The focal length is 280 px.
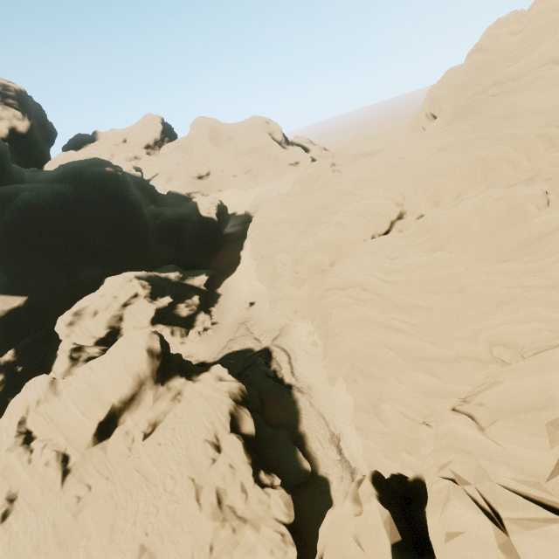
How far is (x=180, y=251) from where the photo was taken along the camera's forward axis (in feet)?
197

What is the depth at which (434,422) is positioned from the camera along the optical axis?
54.1 ft

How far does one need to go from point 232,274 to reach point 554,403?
53837 mm

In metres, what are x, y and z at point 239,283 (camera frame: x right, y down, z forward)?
(-7.52, 0.74, 52.88)

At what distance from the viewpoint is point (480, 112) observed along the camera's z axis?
24984 mm

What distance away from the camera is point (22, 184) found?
47031mm

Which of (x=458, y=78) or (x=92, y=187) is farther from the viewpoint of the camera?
(x=92, y=187)

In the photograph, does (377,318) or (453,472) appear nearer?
(453,472)

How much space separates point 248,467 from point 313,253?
71.2 ft

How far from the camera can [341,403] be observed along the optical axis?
25.2m

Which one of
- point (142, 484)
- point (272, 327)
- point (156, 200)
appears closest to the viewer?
point (142, 484)

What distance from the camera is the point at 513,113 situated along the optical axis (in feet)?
74.9

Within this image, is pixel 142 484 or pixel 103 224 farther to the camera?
pixel 103 224

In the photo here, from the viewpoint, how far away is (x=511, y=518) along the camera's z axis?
4.12m

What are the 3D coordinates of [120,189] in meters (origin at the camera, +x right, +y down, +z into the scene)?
(-29.37, -16.66, 51.50)

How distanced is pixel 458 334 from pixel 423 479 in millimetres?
13207

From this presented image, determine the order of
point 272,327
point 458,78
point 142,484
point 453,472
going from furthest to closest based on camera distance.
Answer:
point 272,327
point 458,78
point 142,484
point 453,472

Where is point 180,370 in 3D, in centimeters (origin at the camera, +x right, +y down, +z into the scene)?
(-905, 833, 2552)

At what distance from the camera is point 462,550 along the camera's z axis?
386 centimetres

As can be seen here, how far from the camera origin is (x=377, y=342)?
21578 mm

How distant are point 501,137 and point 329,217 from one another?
16520mm

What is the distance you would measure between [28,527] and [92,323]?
22692mm

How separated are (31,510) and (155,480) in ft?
23.3
